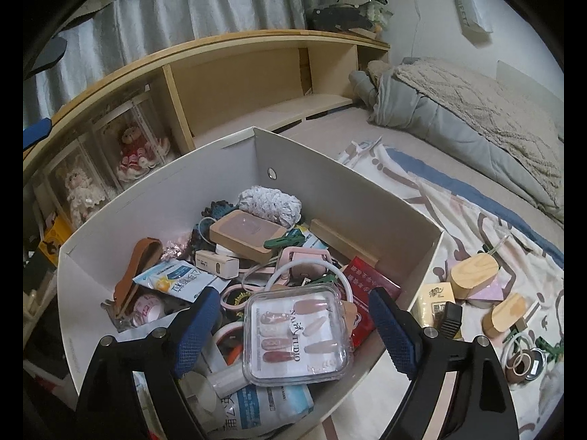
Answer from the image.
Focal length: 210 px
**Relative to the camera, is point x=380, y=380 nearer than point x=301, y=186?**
Yes.

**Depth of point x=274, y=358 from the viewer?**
12.4 cm.

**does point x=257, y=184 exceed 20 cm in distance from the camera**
Yes.

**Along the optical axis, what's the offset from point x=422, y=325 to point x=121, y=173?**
19.0 cm.

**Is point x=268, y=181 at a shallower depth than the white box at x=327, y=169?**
No.

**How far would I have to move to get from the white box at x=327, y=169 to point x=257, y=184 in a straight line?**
14.4 cm.

